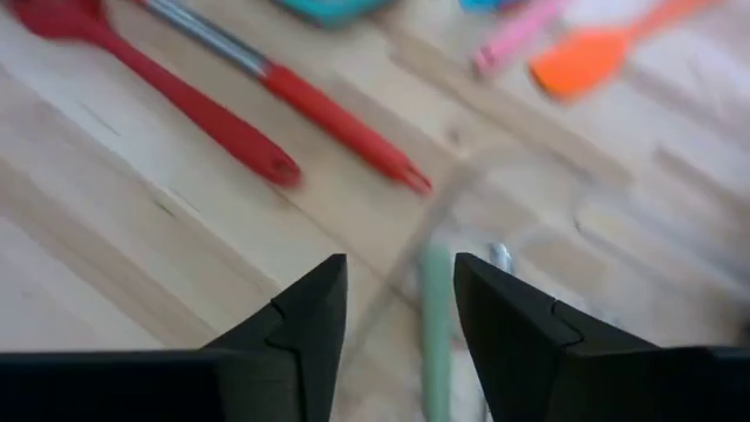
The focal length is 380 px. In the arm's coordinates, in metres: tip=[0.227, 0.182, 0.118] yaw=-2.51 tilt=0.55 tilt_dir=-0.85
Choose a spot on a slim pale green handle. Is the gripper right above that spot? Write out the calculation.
Slim pale green handle: pixel (436, 259)
Spot straight below the gripper: (401, 275)
Offset right in the image ~ 0.021 m
Offset up in the image ~ 0.010 m
Image right, in the arm's axes = (cos(yaw), sin(yaw)) = (cos(-2.51), sin(-2.51)) = (-0.807, -0.590)
Image up, in the arm's axes = (-sin(yaw), cos(yaw)) = (0.590, -0.807)
Move = offset right * image right + offset up * image up = 0.021 * (-0.807, -0.590) + 0.010 * (0.590, -0.807) = (-0.011, -0.020) m
New position = tip + move = (0.227, 0.182) + (-0.011, -0.020) = (0.216, 0.162) m
Length of the move = sqrt((-0.011)**2 + (-0.020)**2) = 0.023 m
Lined up (within 0.02 m)? 0.023 >= 0.02, so no
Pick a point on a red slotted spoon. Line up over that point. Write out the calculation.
Red slotted spoon: pixel (72, 19)
Spot straight below the gripper: (401, 275)
Offset right in the image ~ -0.223 m
Offset up in the image ~ 0.172 m
Image right, in the arm's axes = (cos(yaw), sin(yaw)) = (cos(-2.51), sin(-2.51)) = (-0.807, -0.590)
Image up, in the arm's axes = (-sin(yaw), cos(yaw)) = (0.590, -0.807)
Move = offset right * image right + offset up * image up = -0.223 * (-0.807, -0.590) + 0.172 * (0.590, -0.807) = (0.281, -0.007) m
New position = tip + move = (0.227, 0.182) + (0.281, -0.007) = (0.508, 0.175) m
Length of the move = sqrt(0.281**2 + (-0.007)**2) = 0.281 m
Already lined up (within 0.02 m)? 0.281 >= 0.02, so no
